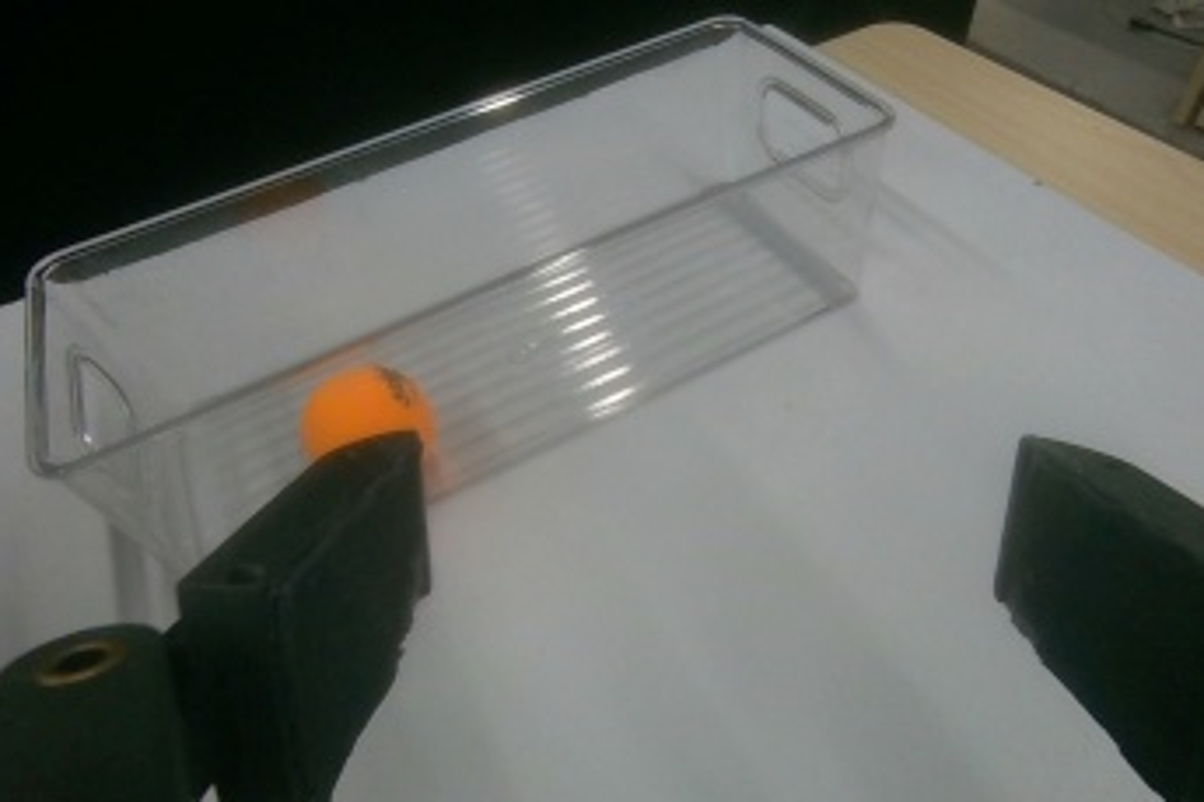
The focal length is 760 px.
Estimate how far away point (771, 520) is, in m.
0.235
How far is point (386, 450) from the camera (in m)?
0.086
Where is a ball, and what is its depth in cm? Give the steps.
Position in the image: (358, 411)
Opposite edges: (306, 409), (435, 421)
Size in pixels = √((435 − 306)² + (421 − 409)²) = 130 px
Actual size ≈ 3.7 cm
Depth = focal length × actual size ÷ size in pixels = 760 × 3.7 ÷ 130 = 21.6 cm
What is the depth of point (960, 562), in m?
0.221
